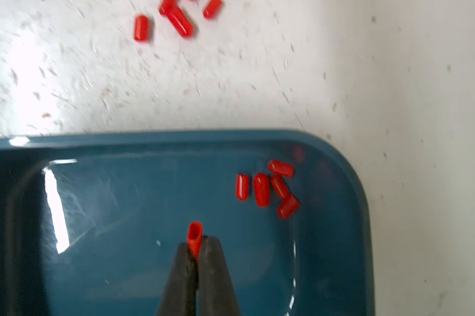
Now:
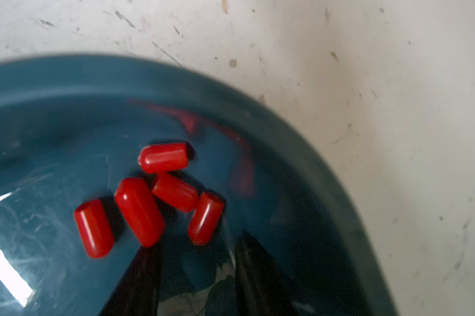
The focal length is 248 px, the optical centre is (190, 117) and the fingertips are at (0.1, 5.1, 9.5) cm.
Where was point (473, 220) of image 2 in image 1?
[449, 294]
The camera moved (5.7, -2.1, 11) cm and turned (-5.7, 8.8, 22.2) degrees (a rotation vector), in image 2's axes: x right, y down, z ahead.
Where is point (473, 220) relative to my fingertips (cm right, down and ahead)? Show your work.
Match in image 1: (449, 294)
Lens distortion: small
Corrected for the turn = (449, 294) rotated by (5.7, -8.8, -22.2) degrees = (405, 156)
Parallax in x = 405 - 473 = -68 px
Pixels from centre = 405 - 190 = 215 px
Depth = (focal length * move right - pixels from centre * move ahead) / parallax = (248 * 5.7 - 215 * 11) / (-68) = (1413.6 - 2365) / (-68) = -951.4 / (-68) = 14.0 cm
Right of the camera ≈ 16.0 cm
Down from the camera ≈ 5.4 cm
From the fingertips = (right, down, depth) - fingertips = (16.0, 5.4, 14.0) - (0.1, 5.1, 9.5) = (15.9, 0.3, 4.5) cm
Between the fingers? no
